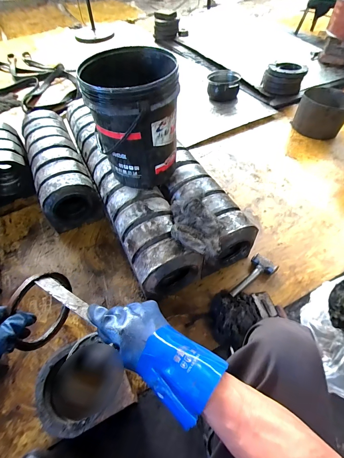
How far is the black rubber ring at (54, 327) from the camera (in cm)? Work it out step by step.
Endpoints: (35, 275), (35, 350)
Real size ≈ 15.6 cm
Size in the image = 350 - 275 = 75 px
Focal length ≈ 250 px
Depth = focal length × real size / size in the image = 250 × 15.6 / 75 = 52.0 cm
